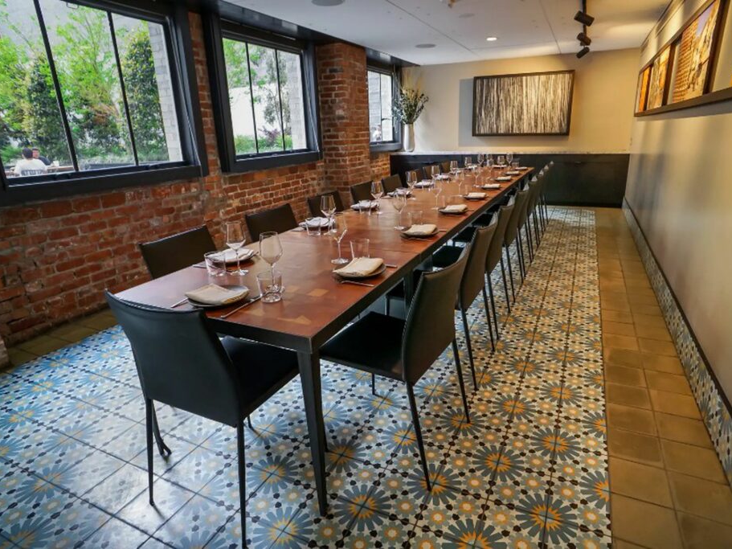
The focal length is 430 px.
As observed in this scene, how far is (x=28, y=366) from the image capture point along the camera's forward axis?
2.78 meters

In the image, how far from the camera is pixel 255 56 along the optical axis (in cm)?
500

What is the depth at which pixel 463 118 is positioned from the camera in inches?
318

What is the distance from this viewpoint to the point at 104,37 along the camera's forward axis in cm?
352

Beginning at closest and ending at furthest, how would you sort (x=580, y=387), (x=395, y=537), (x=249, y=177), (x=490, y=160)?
1. (x=395, y=537)
2. (x=580, y=387)
3. (x=249, y=177)
4. (x=490, y=160)

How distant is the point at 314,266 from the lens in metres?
2.04

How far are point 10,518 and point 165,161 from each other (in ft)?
10.6

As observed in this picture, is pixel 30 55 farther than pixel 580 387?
Yes

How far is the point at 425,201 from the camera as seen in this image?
3596mm

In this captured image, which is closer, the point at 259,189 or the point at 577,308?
the point at 577,308

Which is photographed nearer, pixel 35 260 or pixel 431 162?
pixel 35 260

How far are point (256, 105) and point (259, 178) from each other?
860 millimetres

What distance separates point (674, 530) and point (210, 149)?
451 centimetres

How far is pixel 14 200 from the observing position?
9.58 ft

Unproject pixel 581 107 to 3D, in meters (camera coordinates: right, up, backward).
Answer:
(3.67, 2.84, -7.10)

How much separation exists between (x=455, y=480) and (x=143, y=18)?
433cm

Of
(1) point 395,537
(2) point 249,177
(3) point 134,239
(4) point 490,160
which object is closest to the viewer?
(1) point 395,537

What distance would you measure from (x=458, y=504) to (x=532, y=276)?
9.22 ft

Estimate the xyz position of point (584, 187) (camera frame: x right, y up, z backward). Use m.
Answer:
(3.72, 1.48, -7.11)

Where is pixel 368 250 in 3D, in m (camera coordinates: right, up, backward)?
(0.01, 0.12, -2.18)

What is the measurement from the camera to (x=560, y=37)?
5.61 meters

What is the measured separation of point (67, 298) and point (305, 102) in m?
3.85

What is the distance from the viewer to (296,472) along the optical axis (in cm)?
184
